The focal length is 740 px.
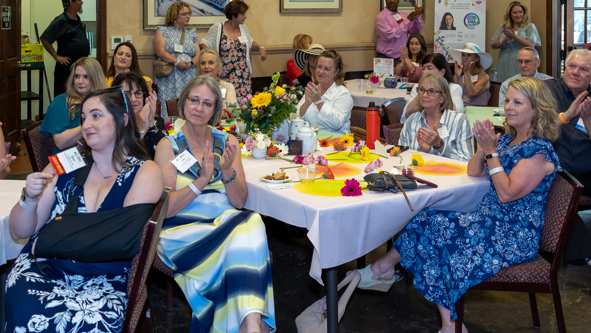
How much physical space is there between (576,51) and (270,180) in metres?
2.38

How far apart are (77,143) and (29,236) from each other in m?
1.49

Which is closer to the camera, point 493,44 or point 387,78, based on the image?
point 387,78

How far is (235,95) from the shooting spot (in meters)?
7.11

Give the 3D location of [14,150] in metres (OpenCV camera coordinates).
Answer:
(-3.11, -0.19, 8.34)

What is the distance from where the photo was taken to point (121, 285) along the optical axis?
2.83 m

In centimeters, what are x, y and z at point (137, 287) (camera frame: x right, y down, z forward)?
(-56, 43, 265)

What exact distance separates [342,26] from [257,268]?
7242 mm

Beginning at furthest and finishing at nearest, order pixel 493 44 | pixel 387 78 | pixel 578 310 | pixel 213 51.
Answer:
pixel 493 44 > pixel 387 78 > pixel 213 51 > pixel 578 310

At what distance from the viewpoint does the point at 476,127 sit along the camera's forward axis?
335cm

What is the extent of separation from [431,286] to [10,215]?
6.00 ft

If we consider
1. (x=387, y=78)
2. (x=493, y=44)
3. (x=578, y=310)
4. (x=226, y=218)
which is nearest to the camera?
(x=226, y=218)

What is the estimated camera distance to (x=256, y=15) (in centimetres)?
918

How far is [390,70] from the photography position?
8256 mm

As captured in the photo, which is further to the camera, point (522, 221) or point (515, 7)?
point (515, 7)

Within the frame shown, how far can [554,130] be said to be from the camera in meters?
3.45

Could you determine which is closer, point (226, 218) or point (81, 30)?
point (226, 218)

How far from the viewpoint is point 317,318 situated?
3.59 meters

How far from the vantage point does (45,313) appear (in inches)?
101

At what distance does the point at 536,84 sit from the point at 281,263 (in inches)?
81.0

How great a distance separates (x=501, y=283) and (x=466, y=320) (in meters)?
0.67

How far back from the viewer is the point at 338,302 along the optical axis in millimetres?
3645

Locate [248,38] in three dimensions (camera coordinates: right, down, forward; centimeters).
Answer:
(-52, -143, 829)
